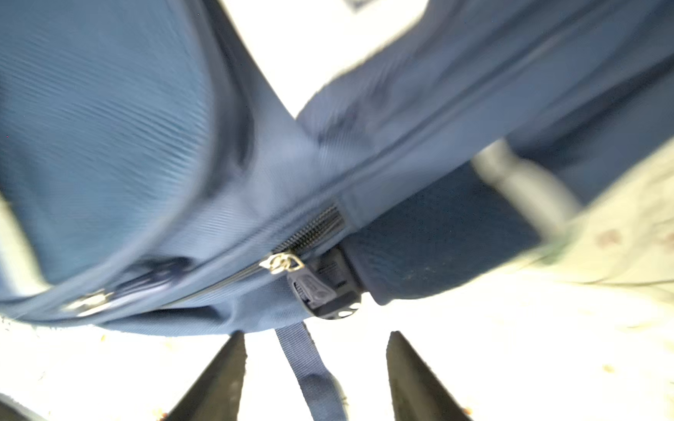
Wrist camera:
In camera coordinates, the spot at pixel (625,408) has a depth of 17 centimetres.
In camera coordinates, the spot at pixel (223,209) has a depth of 9 centimetres.
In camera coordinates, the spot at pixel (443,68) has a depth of 8 centimetres.
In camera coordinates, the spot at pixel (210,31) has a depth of 7 centimetres.
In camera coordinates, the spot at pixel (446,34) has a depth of 7 centimetres.
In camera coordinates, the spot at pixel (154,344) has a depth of 23 centimetres.
